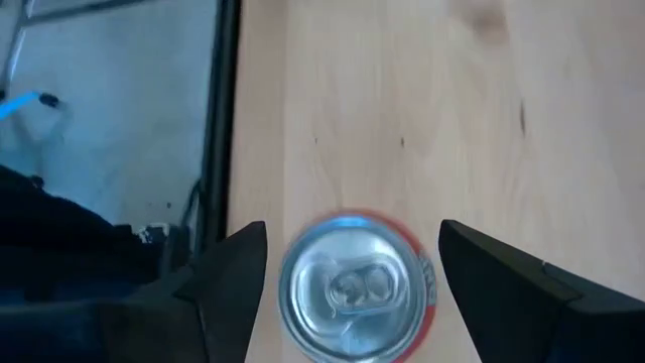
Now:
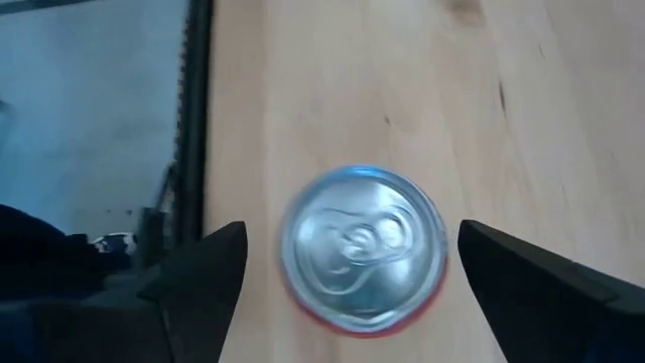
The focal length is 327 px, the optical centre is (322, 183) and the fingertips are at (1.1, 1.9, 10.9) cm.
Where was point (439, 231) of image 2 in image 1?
[424, 285]
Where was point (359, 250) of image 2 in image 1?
[346, 299]
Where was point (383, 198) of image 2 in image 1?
[374, 250]
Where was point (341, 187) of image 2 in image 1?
[337, 235]
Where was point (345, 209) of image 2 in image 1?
[338, 258]
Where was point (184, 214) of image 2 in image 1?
[209, 224]
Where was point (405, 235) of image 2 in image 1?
[391, 286]
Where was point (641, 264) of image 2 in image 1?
out of view
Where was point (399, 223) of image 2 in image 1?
[386, 275]
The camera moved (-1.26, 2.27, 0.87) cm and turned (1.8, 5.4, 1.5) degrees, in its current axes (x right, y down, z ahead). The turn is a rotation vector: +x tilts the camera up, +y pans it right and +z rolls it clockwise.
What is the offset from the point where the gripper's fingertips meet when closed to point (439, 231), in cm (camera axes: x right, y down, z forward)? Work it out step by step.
Same point in image 1: (424, 285)
Lens distortion: small
Without the rotation = (424, 285) rotated by (-1.8, -5.4, -1.5) degrees = (395, 291)
Parallax in y = 291 - 231 = 60 px
Pixels from centre = 291 - 183 = 108 px
Depth = (focal length * move down - pixels from centre * move ahead) / parallax = (327 * 2.27 - 108 * 0.87) / 60 = (742.29 - 93.96) / 60 = 648.33 / 60 = 10.8 cm
Right of the camera = (x - centre x) * depth / focal length = (439 - 322) * 10.8 / 327 = 3.9 cm
Down from the camera = (y - centre y) * depth / focal length = (231 - 183) * 10.8 / 327 = 1.6 cm
Offset = (right, down, depth) - fingertips = (3.9, 1.6, 10.8) - (1.1, 1.9, 10.9) = (2.8, -0.3, -0.1) cm
Would the fingertips close on that exact spot? maybe
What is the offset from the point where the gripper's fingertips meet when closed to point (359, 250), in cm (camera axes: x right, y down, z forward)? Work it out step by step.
Same point in image 1: (346, 299)
Lens distortion: small
Without the rotation = (346, 299) rotated by (-1.8, -5.4, -1.5) degrees = (318, 310)
Parallax in y = 310 - 250 = 60 px
Pixels from centre = 310 - 183 = 127 px
Depth = (focal length * move down - pixels from centre * move ahead) / parallax = (327 * 2.27 - 127 * 0.87) / 60 = (742.29 - 110.49) / 60 = 631.8 / 60 = 10.5 cm
Right of the camera = (x - centre x) * depth / focal length = (359 - 322) * 10.5 / 327 = 1.2 cm
Down from the camera = (y - centre y) * depth / focal length = (250 - 183) * 10.5 / 327 = 2.2 cm
Offset = (right, down, depth) - fingertips = (1.2, 2.2, 10.5) - (1.1, 1.9, 10.9) = (0.1, 0.3, -0.4) cm
Would the fingertips close on that exact spot? yes
